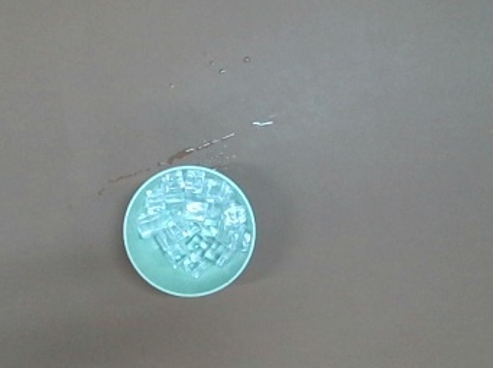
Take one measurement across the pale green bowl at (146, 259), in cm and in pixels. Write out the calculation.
Actual size ≈ 13.5 cm
Edge pixels: (143, 184), (236, 277)
Size in the image = √((236 - 143)² + (277 - 184)²) = 132 px
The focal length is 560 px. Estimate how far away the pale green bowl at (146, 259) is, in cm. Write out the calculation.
Distance = focal length × actual size / size in the image = 560 × 13.5 / 132 = 57.3 cm
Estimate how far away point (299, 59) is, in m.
0.60
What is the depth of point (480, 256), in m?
0.61
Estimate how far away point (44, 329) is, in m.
0.63
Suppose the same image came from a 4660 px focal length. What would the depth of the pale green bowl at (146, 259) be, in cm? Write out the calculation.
Distance = focal length × actual size / size in the image = 4660 × 13.5 / 132 = 476.6 cm
